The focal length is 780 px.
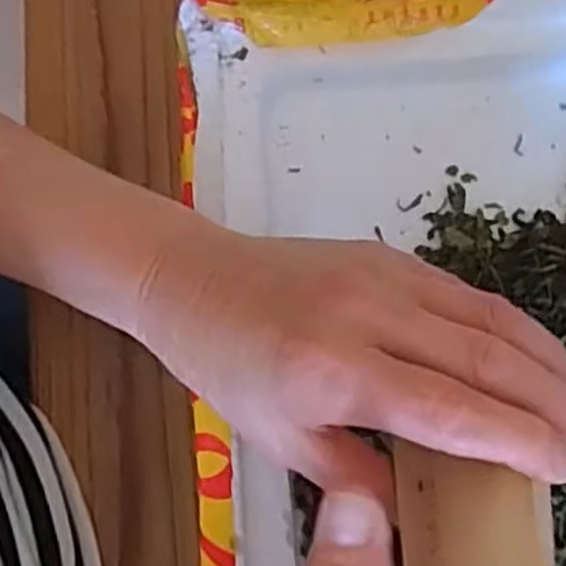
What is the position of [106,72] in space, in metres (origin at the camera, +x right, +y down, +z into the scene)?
(-0.082, -0.100, 0.380)

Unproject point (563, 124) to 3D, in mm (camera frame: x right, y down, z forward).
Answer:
(133, -75, 350)

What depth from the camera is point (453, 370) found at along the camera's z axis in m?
0.220

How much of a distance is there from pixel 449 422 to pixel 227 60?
0.192 meters

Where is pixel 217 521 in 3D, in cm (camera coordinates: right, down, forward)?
(-2.2, 8.4, 29.0)

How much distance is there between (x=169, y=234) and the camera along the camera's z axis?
278mm

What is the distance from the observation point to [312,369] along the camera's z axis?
227 millimetres

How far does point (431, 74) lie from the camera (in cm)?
34.5

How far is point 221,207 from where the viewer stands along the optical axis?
319 millimetres

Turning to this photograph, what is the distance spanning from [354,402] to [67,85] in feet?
0.770

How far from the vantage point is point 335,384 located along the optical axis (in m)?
0.225

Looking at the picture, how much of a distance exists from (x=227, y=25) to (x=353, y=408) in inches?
7.08

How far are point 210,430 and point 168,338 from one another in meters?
0.048

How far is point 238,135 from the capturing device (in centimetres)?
32.6

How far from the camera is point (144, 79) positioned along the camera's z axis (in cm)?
38.1

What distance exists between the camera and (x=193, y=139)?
0.323 meters
